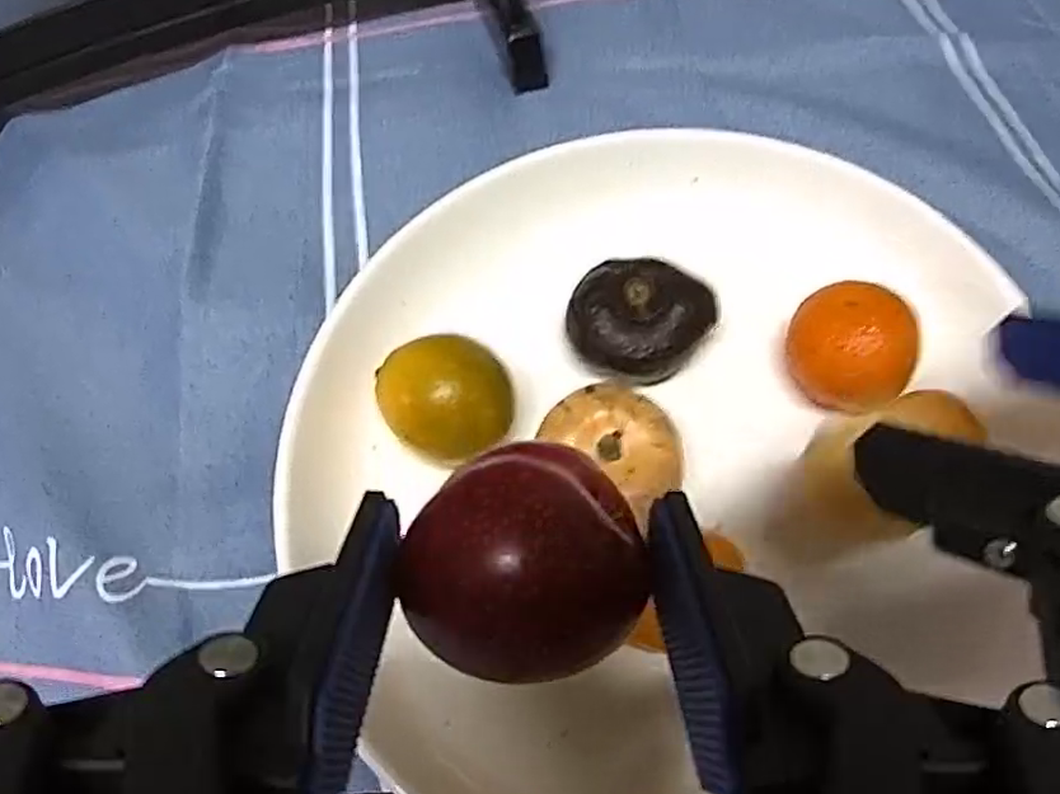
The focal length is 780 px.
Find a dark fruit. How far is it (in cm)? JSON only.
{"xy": [523, 562], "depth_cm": 10.2}
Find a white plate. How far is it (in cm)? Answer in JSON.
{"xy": [566, 785], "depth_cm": 18.1}
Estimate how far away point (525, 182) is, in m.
0.274
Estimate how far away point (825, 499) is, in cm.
20.6
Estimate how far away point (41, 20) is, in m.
0.327
